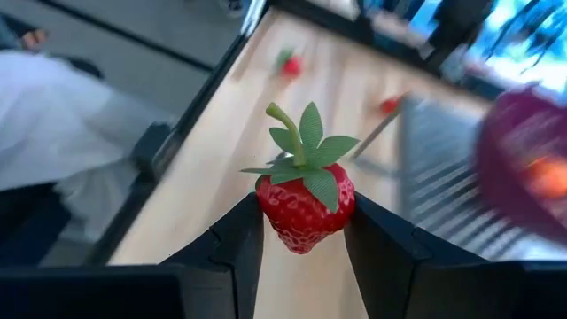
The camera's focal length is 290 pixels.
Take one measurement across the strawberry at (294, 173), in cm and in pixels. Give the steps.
True size ≈ 3.9 cm
Edges: (259, 198), (348, 137)
Size in the image = √((348 − 259)² + (198 − 137)²) = 108 px
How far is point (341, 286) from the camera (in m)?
0.326
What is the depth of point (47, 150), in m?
0.469
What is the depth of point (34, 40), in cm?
137.6
